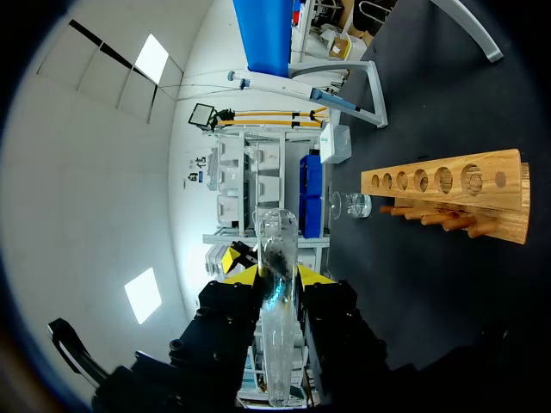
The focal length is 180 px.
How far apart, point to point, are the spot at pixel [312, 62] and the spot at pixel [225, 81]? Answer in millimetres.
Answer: 2652
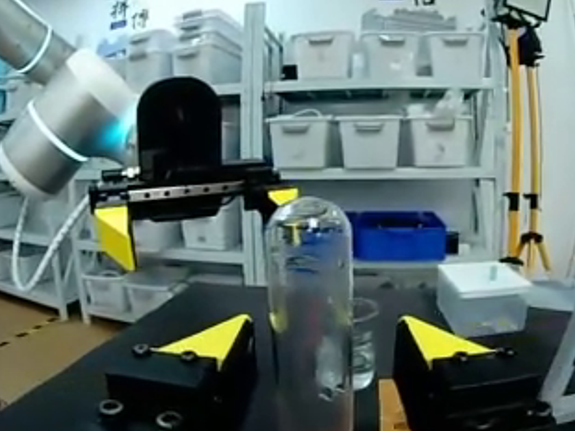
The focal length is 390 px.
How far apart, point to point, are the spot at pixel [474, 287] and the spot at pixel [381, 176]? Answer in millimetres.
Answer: 1285
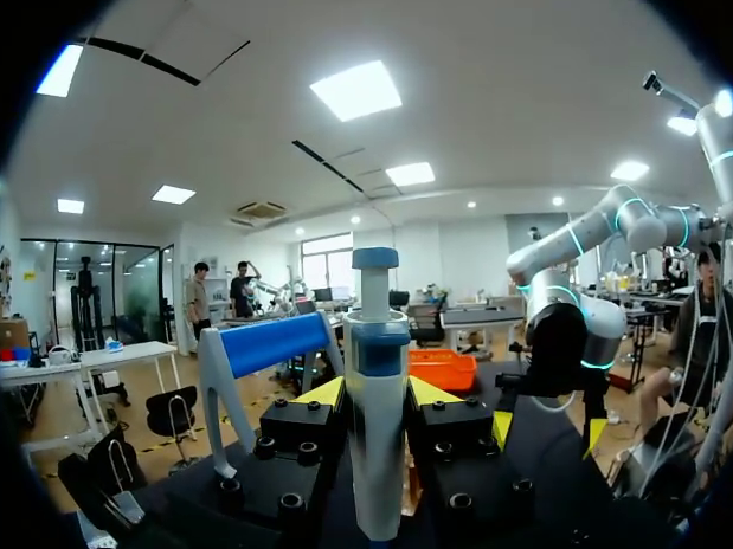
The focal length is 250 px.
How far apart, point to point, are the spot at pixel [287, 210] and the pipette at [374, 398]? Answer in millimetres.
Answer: 4816
